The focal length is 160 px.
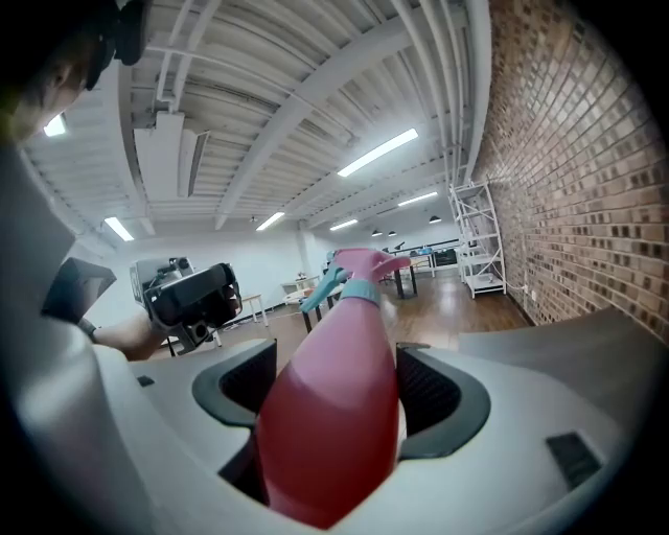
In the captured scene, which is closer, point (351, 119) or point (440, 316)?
point (351, 119)

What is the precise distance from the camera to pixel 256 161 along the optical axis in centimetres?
183.7

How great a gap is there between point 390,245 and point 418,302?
2.69 m

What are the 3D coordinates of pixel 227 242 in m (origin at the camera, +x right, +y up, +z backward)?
(-2.968, 0.512, -3.857)

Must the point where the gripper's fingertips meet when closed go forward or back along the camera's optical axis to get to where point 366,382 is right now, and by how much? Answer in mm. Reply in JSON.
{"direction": "back", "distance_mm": 35}

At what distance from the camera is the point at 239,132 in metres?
1.50

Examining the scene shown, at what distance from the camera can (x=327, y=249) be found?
5591mm

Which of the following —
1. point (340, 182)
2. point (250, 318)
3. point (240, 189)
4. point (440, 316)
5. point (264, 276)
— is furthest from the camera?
point (264, 276)

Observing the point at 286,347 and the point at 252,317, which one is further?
the point at 252,317

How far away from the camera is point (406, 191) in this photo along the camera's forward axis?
14.931 feet

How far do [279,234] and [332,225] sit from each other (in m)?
1.88

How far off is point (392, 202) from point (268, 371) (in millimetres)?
5443

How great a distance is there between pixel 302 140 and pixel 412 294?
373.7 centimetres

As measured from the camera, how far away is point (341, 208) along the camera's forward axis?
4.96 meters

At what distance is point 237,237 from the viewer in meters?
4.09

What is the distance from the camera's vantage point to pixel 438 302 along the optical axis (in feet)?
8.33

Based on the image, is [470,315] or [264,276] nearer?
[470,315]

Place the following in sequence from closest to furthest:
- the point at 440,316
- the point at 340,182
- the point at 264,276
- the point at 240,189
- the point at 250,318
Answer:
the point at 440,316
the point at 240,189
the point at 340,182
the point at 250,318
the point at 264,276

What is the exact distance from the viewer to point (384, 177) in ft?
12.41

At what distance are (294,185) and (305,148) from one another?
120.9 cm

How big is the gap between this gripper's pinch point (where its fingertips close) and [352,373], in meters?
0.04

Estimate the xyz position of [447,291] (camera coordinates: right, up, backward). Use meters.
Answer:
(2.434, -0.637, -2.922)

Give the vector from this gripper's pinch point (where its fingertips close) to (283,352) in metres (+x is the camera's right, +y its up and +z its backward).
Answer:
(-0.737, -1.290, -1.956)

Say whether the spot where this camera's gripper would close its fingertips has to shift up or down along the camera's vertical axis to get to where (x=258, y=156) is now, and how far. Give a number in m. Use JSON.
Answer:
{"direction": "up", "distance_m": 1.456}

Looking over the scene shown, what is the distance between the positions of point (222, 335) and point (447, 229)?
700.8 cm

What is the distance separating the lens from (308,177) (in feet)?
10.41

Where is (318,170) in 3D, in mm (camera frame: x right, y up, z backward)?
(-338, 1897, -3017)
